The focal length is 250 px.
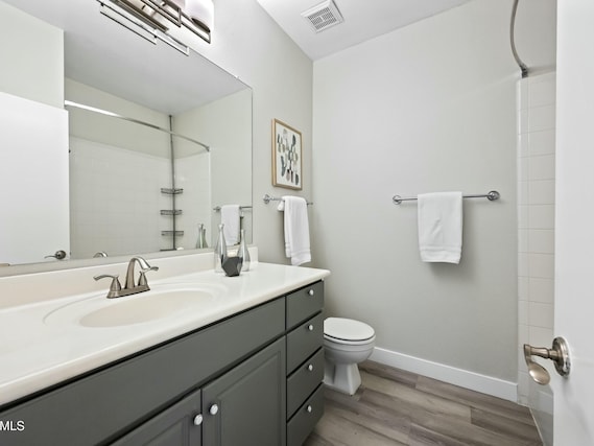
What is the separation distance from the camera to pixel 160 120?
1.14 metres

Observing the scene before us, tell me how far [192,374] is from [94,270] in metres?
0.58

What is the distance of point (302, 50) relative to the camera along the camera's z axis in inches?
83.4

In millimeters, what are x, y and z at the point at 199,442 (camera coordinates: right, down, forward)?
(-264, 591, 666)

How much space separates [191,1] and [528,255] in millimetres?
2255

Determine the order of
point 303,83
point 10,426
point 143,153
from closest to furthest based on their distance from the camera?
1. point 10,426
2. point 143,153
3. point 303,83

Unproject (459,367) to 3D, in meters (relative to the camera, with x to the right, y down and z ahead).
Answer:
(1.07, 0.96, 1.74)

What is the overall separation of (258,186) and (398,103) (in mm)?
1220

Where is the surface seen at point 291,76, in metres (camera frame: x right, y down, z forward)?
(-0.05, -1.16, 2.00)

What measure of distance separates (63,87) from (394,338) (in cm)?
232

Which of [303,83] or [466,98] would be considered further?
[303,83]

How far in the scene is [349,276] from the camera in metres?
2.10

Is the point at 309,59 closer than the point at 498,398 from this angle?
No

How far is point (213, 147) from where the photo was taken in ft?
4.55

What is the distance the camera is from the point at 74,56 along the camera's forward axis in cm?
87

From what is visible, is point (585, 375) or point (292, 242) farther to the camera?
point (292, 242)

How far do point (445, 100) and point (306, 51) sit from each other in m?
1.17

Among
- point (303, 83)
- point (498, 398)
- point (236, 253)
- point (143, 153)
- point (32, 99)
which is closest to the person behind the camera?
point (32, 99)

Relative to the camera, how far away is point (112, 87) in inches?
38.4

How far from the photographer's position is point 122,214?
3.33 feet

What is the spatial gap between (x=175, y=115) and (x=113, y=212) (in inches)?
21.7

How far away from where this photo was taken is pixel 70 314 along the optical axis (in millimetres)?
681

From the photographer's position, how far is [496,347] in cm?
164
